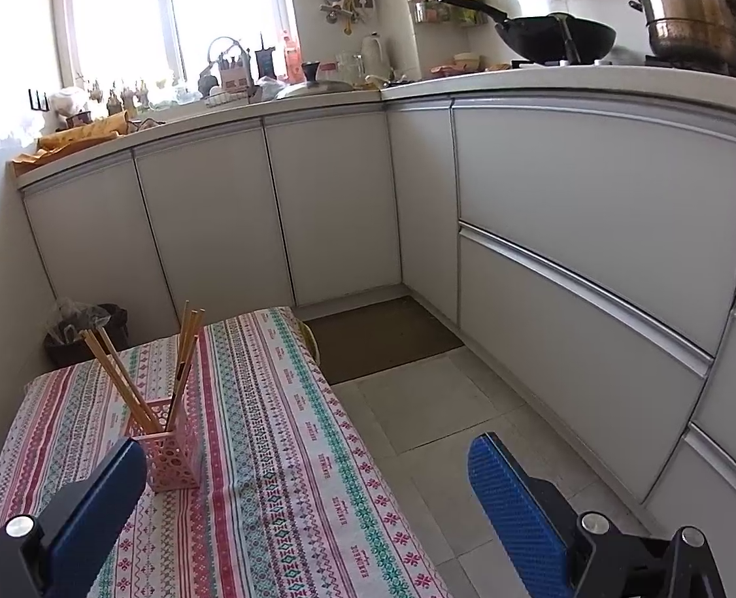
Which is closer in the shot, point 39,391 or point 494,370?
point 39,391

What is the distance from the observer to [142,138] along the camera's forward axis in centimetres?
98.0

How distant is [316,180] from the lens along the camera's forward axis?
1246 millimetres

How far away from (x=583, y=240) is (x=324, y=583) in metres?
0.66

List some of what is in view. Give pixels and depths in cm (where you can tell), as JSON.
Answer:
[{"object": "steel pot", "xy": [698, 12]}, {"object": "floor tiles", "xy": [420, 414], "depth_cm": 99.1}, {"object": "black wok", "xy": [554, 38], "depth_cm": 71.4}]

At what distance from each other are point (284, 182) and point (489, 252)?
0.66 metres

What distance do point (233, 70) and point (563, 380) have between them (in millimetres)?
1643

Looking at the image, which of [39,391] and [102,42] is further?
[102,42]

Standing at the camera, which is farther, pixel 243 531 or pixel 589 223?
pixel 589 223

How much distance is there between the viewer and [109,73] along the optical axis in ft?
4.36

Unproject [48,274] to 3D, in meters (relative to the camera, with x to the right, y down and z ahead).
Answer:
(-1.023, -0.101, 1.006)

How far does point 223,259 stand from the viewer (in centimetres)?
123.1

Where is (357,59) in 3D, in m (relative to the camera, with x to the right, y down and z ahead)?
(-0.011, -1.039, 1.531)

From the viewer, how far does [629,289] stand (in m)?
0.57

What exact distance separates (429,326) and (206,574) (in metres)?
1.12

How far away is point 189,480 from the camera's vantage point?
43.3 centimetres

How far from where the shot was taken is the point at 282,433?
0.53m

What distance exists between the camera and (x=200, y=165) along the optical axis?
1093mm
